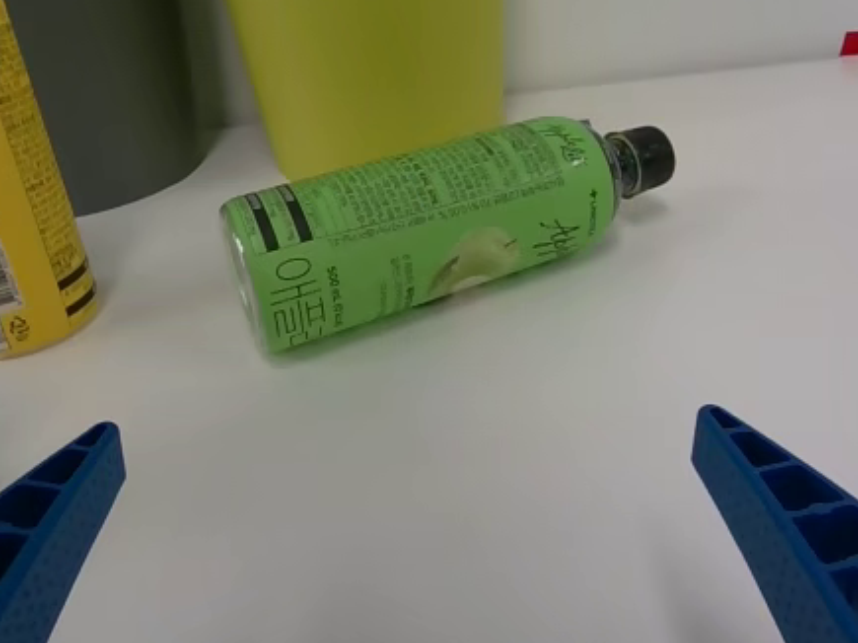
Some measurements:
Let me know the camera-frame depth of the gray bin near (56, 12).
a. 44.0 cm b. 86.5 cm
a
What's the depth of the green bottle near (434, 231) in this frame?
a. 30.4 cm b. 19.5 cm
a
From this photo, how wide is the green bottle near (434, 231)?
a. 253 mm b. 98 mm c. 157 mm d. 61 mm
d
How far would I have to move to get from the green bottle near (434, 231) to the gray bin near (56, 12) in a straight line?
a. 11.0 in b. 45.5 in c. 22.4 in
a
